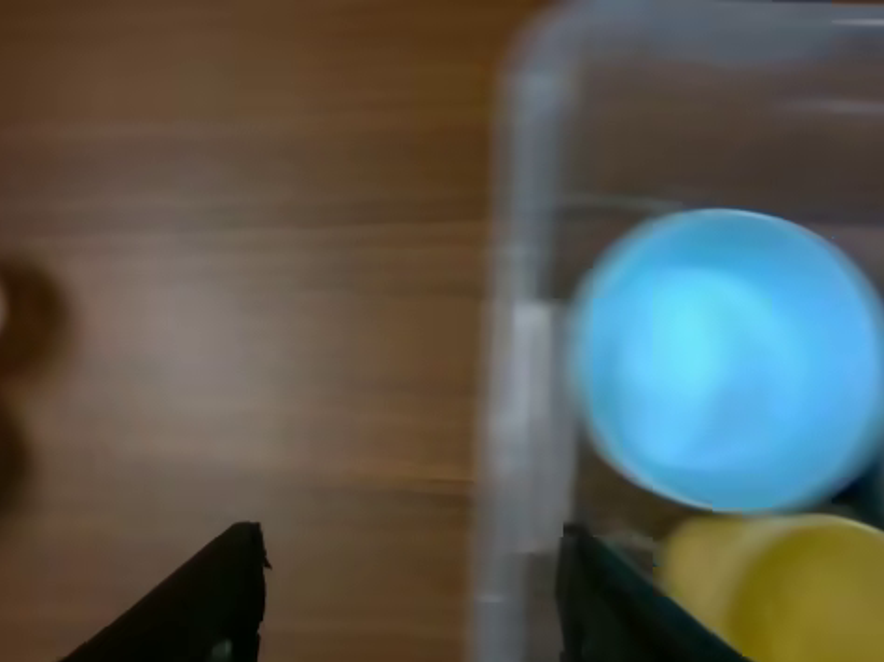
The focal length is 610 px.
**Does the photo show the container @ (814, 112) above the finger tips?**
yes

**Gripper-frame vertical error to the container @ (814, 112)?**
up 47 millimetres

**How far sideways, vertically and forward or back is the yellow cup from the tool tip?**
right 129 millimetres; down 86 millimetres; forward 65 millimetres

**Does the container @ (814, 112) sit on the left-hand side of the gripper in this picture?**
no

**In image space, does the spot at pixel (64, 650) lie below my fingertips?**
yes

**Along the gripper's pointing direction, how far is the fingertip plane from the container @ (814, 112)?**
roughly 183 millimetres

